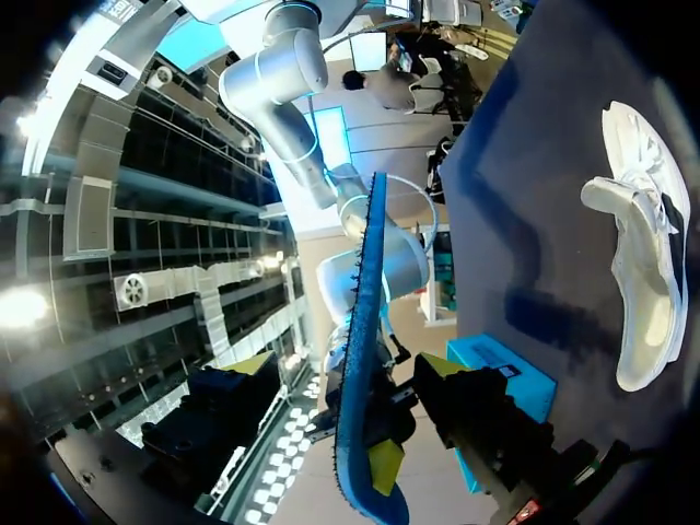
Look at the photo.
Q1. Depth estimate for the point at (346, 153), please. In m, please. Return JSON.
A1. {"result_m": 1.60}

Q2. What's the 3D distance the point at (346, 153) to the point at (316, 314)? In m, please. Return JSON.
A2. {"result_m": 1.75}

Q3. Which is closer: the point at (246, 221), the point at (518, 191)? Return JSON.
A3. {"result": "point at (518, 191)"}

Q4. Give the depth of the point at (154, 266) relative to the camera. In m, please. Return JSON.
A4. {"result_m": 3.53}

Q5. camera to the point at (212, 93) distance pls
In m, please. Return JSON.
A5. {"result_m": 4.17}

